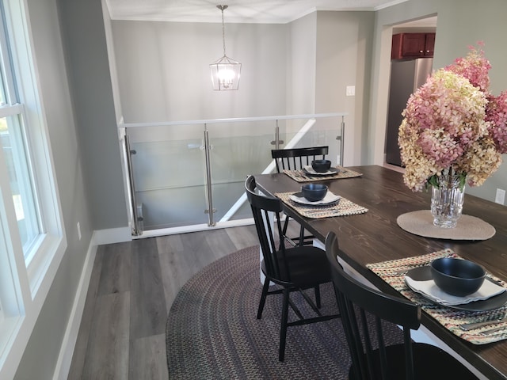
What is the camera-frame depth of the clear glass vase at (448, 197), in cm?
155.0
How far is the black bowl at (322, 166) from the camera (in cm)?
250.6
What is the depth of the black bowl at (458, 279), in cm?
105.5
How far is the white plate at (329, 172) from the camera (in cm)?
253.9
